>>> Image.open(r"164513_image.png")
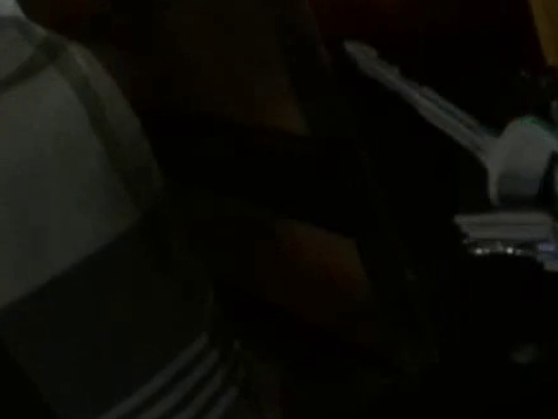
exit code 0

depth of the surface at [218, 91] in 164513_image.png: 390mm
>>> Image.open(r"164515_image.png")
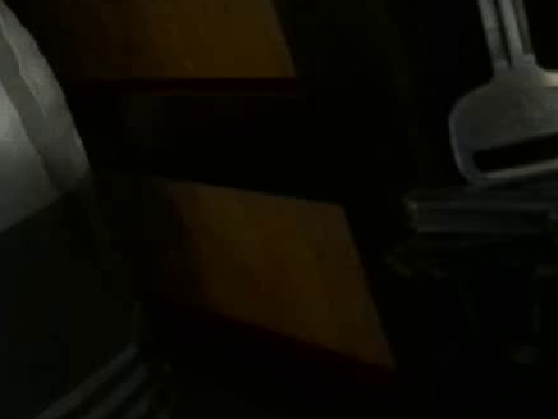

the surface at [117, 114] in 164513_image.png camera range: 413mm
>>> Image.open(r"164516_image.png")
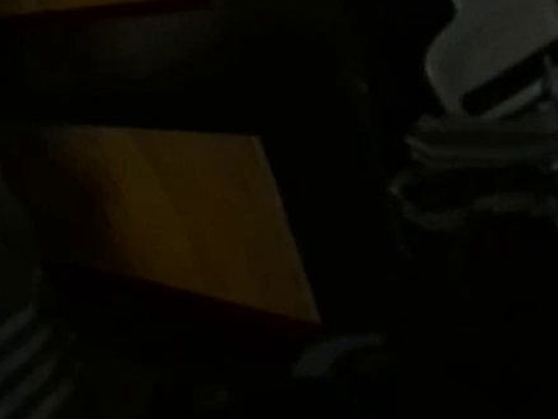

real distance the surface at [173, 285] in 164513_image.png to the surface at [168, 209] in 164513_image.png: 34mm
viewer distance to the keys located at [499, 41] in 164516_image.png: 158mm
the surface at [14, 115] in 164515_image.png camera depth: 338mm
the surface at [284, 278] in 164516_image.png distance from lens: 283mm
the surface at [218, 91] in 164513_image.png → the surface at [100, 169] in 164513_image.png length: 57mm
